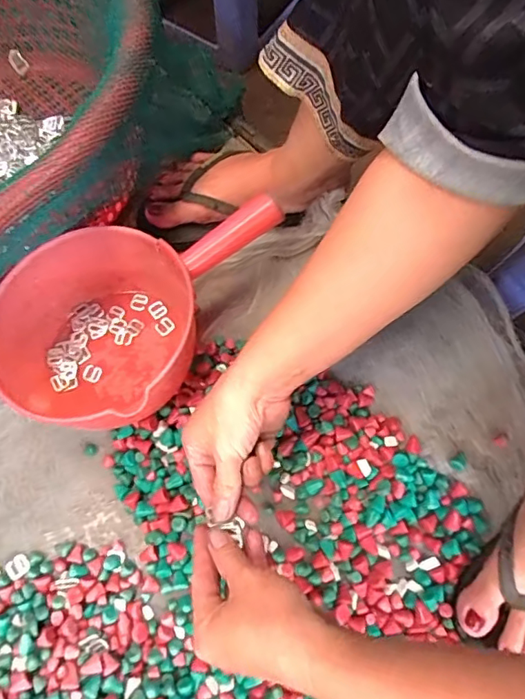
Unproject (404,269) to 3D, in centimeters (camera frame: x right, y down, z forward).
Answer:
(8.7, -5.2, 33.4)

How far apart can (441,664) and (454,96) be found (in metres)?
0.284

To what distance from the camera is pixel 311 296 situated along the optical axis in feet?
1.167

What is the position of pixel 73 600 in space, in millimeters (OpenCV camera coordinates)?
(-168, 218, 470)

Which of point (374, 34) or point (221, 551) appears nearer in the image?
point (374, 34)

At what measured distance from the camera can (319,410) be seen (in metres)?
0.520

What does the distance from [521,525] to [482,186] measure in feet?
1.023

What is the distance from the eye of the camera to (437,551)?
0.500 metres

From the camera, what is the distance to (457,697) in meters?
0.271

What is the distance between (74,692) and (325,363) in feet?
1.082

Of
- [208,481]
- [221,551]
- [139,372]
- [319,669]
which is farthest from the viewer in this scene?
[139,372]

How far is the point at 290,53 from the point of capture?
1.274 feet

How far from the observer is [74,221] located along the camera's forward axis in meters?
0.492

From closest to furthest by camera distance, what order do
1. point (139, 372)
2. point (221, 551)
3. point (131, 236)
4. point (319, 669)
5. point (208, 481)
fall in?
point (319, 669) → point (221, 551) → point (208, 481) → point (131, 236) → point (139, 372)

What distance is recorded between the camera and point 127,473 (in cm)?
50.8

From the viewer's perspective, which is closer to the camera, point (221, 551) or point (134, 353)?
point (221, 551)

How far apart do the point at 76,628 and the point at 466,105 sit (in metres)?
0.485

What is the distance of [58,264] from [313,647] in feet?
1.263

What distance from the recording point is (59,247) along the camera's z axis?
0.483 m

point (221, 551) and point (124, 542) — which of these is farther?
point (124, 542)

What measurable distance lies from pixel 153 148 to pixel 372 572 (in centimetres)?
47.1

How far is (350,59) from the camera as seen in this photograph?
0.355 meters

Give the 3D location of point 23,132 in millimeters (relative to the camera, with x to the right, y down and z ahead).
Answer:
(-290, -264, 602)
